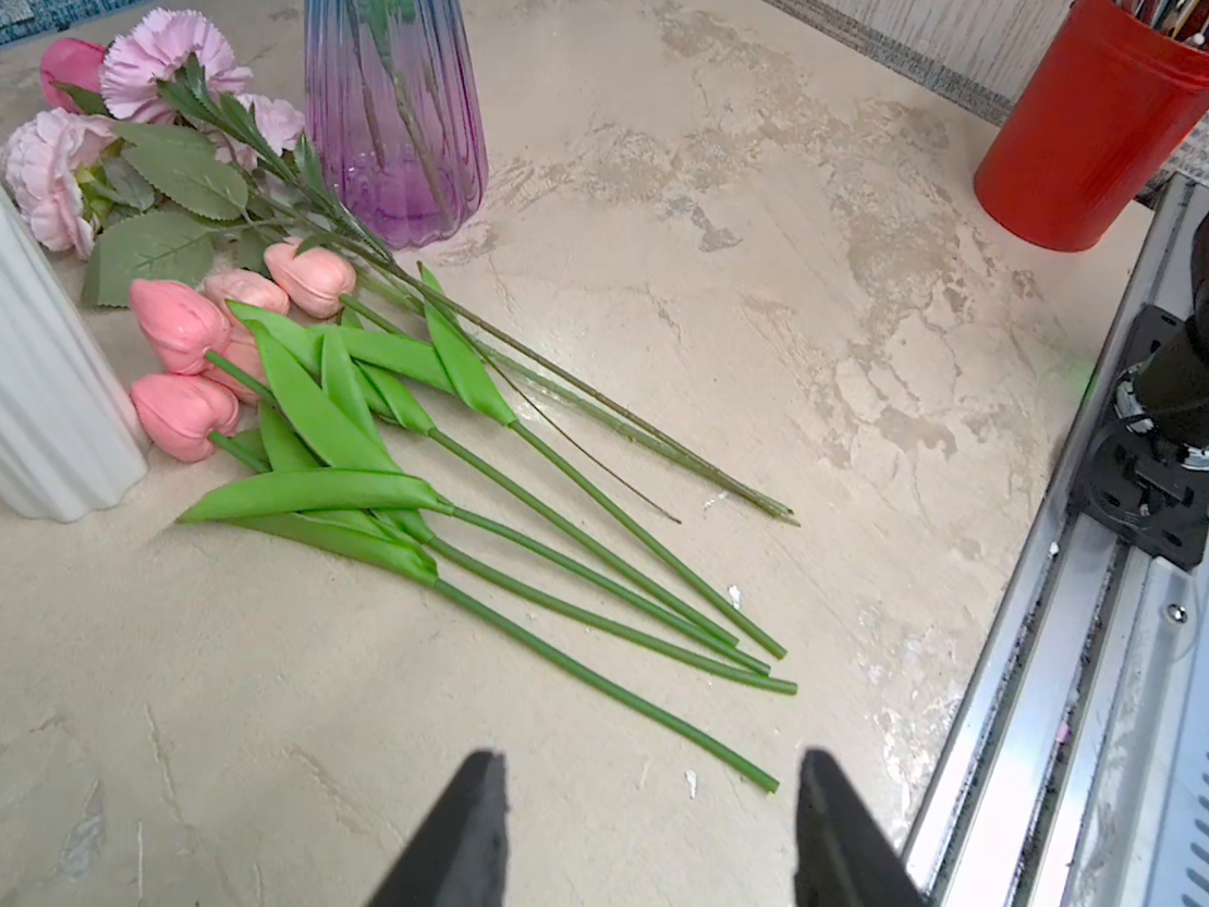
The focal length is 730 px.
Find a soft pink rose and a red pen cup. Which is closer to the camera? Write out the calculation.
Soft pink rose: pixel (171, 33), depth: about 38.2 cm
Red pen cup: pixel (1122, 92), depth: about 47.7 cm
Compare the depths: 38.2 < 47.7
Closer: soft pink rose
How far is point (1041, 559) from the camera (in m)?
0.398
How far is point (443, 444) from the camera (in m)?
0.364
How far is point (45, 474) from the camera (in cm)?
29.7
